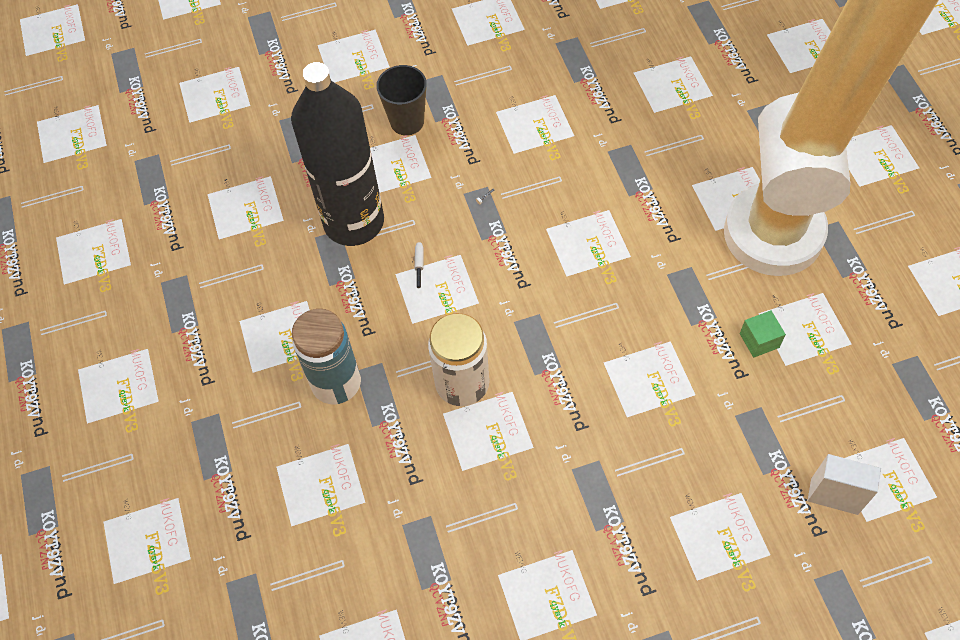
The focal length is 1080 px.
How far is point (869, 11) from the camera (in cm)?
107.9
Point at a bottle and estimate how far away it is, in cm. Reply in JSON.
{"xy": [337, 158], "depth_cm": 133.4}
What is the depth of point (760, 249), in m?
1.442
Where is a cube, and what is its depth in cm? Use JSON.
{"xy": [762, 333], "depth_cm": 137.9}
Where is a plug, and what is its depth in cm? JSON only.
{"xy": [418, 263], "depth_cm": 147.9}
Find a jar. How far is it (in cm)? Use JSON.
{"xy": [459, 359], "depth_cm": 127.3}
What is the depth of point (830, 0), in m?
1.691
